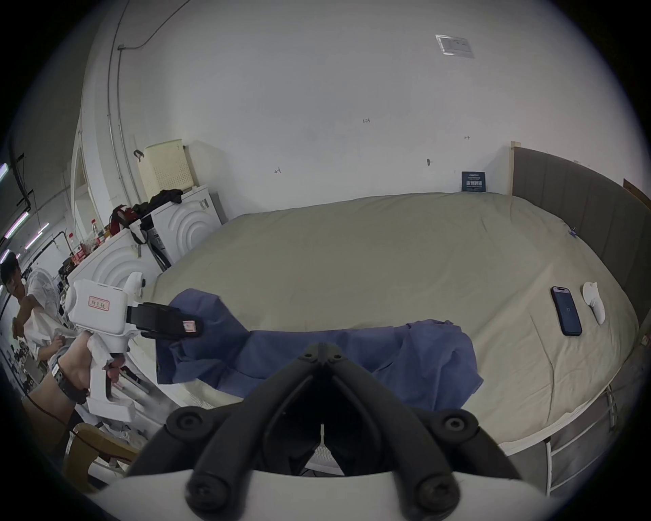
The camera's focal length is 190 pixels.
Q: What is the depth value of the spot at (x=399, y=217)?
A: ~74.3 centimetres.
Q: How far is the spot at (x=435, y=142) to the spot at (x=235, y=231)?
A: ~130.8 centimetres.
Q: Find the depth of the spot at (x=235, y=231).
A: ~105.8 centimetres.
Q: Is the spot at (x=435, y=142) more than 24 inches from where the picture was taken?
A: Yes.
